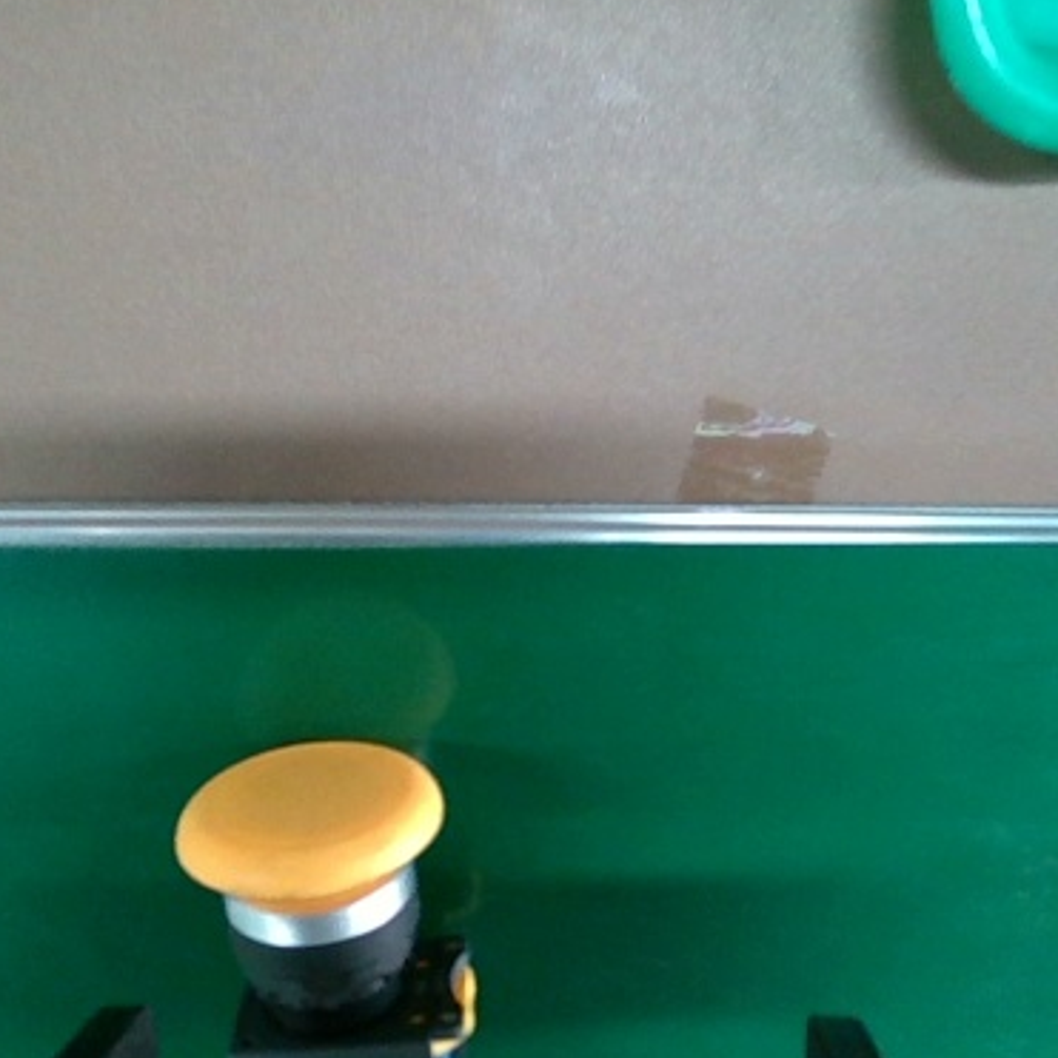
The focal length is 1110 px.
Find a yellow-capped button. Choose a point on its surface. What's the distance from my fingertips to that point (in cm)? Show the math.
Where the fingertips would meet: pixel (490, 1045), depth: about 16.4 cm
Yellow-capped button: pixel (306, 825), depth: about 16.1 cm
Forward = object depth - fingertip depth = 16.1 - 16.4 = -0.3 cm
Right of the fingertips: about -2.7 cm
Down from the fingertips: about -3.3 cm
Total distance = sqrt(forward^2 + right^2 + down^2) = sqrt((-0.3)^2 + (-2.7)^2 + (-3.3)^2) = 4.3 cm
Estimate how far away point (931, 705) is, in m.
0.184
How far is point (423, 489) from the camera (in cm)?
23.6
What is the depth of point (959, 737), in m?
0.186
